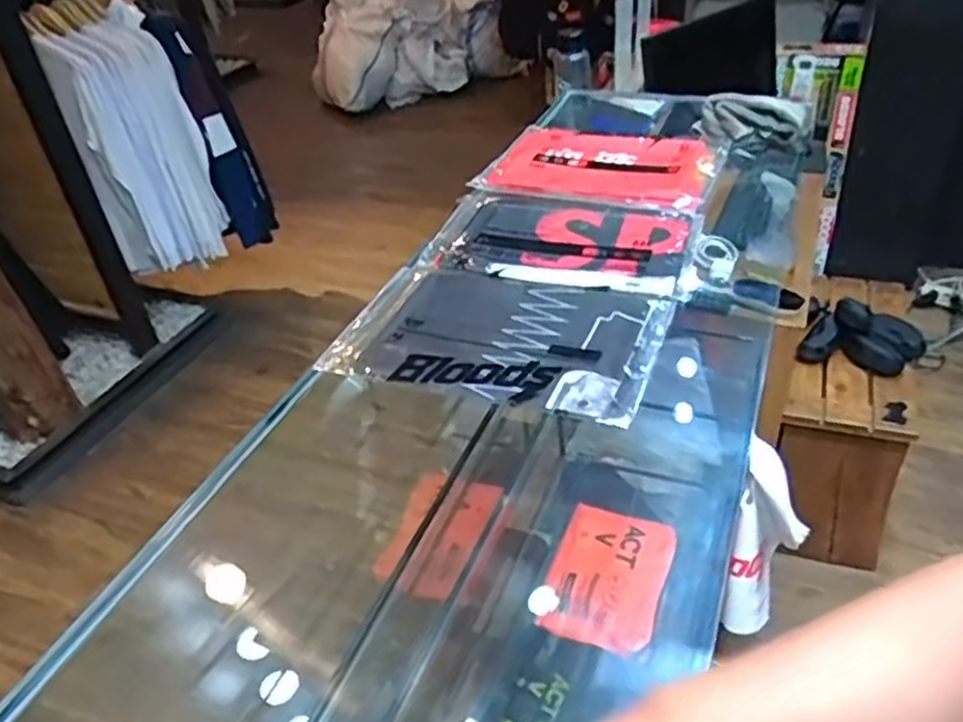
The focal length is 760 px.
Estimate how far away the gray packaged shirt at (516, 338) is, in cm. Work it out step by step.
Edges: (361, 311), (654, 365)
Real size ~ 28.5 cm
Size in the image = sqrt((654 - 361)**2 + (365 - 311)**2) = 298 px
Distance = focal length * real size / size in the image = 760 * 28.5 / 298 = 72.7 cm
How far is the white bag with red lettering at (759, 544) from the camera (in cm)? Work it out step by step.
Edges: (773, 447), (741, 635)
Real size ~ 35.7 cm
Size in the image = sqrt((773 - 741)**2 + (635 - 447)**2) = 191 px
Distance = focal length * real size / size in the image = 760 * 35.7 / 191 = 142.1 cm
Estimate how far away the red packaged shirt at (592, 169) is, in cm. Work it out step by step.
Edges: (501, 155), (713, 177)
Real size ~ 28.2 cm
Size in the image = sqrt((713 - 501)**2 + (177 - 155)**2) = 213 px
Distance = focal length * real size / size in the image = 760 * 28.2 / 213 = 100.6 cm
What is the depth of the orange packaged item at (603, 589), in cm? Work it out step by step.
Edges: (619, 513), (584, 643)
Real size ~ 25.0 cm
Size in the image = sqrt((619 - 584)**2 + (643 - 513)**2) = 135 px
Distance = focal length * real size / size in the image = 760 * 25.0 / 135 = 140.7 cm
